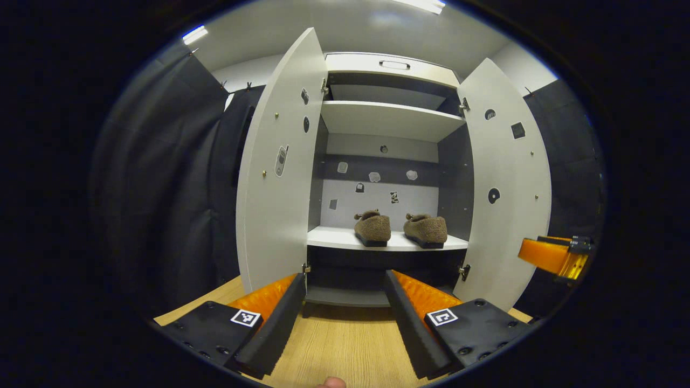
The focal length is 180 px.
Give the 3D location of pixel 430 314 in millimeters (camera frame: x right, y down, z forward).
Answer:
(50, 78, 67)

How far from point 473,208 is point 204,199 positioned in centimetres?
132.9

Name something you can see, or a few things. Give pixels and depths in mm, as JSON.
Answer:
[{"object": "cabinet shelf", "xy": [335, 237], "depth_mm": 553}]

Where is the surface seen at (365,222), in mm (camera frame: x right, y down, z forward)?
(58, 81, 459)

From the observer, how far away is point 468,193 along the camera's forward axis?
0.51m

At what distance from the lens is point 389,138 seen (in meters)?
0.71

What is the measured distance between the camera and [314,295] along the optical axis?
51.6cm

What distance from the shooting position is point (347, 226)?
0.75m

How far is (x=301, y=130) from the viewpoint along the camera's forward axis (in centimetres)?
36.4

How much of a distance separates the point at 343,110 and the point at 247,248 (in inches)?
21.15

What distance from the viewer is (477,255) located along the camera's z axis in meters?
0.38

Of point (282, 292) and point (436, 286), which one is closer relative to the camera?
point (282, 292)

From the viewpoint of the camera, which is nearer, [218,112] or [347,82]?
[347,82]

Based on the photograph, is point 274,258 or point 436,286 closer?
point 274,258

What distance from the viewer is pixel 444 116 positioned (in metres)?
0.45

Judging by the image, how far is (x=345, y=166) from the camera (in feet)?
2.41

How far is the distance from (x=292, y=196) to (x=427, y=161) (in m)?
0.63

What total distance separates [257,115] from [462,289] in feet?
2.44
